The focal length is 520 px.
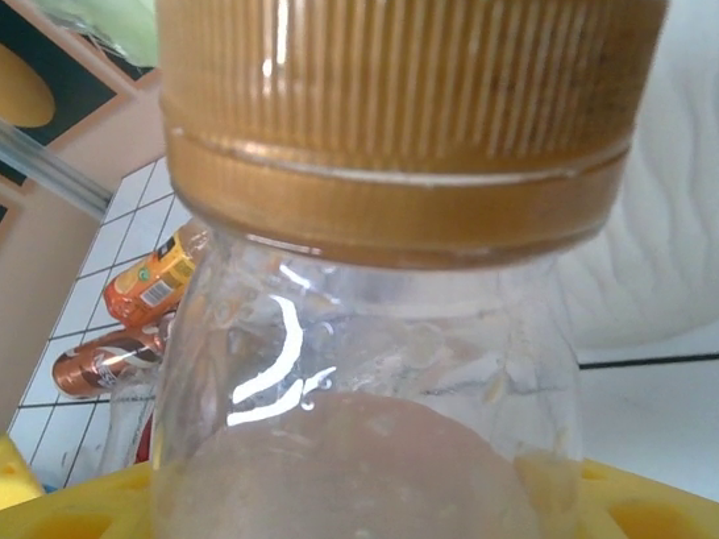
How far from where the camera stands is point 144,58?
0.569ft

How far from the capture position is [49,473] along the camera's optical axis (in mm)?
552

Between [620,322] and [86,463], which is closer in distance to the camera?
[620,322]

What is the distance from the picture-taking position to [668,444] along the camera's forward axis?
248mm

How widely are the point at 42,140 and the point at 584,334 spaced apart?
0.867 metres

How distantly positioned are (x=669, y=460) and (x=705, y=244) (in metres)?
0.109

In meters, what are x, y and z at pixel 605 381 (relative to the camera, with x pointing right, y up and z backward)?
(0.131, -0.060, -0.278)

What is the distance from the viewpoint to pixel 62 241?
855 mm

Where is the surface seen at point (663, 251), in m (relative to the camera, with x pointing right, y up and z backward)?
(0.115, 0.007, -0.201)

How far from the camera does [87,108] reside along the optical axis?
74.7cm

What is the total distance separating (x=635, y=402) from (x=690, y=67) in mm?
185

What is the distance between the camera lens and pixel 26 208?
32.38 inches

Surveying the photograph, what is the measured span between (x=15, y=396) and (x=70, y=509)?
79.4 cm

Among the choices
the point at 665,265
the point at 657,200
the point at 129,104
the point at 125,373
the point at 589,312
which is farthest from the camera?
the point at 129,104

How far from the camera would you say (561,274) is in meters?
0.213

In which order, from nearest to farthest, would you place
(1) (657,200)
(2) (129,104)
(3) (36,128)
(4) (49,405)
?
(1) (657,200), (4) (49,405), (2) (129,104), (3) (36,128)

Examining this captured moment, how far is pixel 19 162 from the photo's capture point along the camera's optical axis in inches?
32.12

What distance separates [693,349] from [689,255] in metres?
0.082

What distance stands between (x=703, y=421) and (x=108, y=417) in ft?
1.733

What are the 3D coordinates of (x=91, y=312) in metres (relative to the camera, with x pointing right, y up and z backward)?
(-0.364, -0.059, -0.690)

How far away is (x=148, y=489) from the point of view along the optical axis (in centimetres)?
7.4

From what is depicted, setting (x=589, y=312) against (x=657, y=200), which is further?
(x=589, y=312)

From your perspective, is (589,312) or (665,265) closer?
(665,265)
